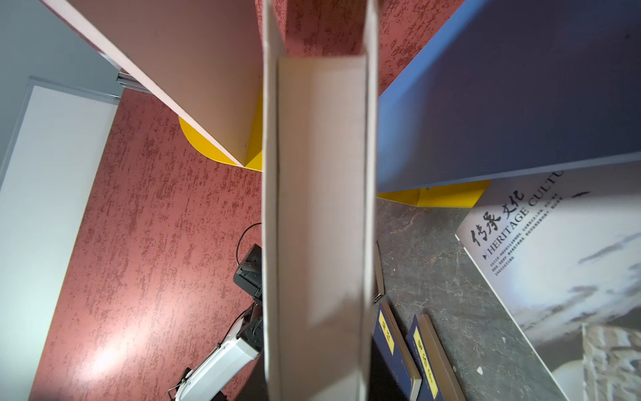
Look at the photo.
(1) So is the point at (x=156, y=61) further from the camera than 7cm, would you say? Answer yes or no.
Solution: Yes
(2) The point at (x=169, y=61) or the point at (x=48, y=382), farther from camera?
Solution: point at (x=48, y=382)
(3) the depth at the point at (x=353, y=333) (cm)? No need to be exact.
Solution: 7
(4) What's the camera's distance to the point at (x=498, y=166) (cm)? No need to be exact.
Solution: 18
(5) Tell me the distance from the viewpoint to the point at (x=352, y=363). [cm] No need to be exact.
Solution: 7
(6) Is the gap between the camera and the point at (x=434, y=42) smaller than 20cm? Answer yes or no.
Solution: No
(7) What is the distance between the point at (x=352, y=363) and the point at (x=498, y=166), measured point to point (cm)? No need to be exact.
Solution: 19
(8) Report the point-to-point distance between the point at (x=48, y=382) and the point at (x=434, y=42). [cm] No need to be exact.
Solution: 126
